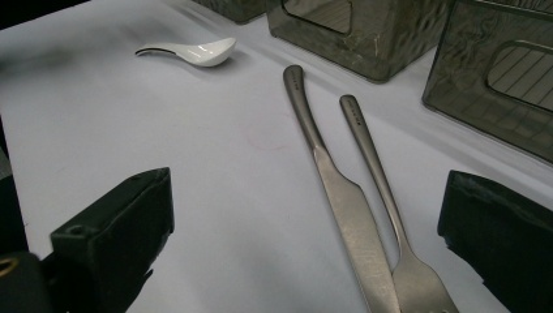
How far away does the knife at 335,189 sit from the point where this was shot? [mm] 170 millimeters.
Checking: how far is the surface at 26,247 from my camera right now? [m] 0.176 meters.
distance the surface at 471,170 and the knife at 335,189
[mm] 81 millimeters.
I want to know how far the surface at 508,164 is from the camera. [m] 0.166 meters.
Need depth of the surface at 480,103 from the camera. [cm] 17.4 centimeters.
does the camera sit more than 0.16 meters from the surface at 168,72 Yes.
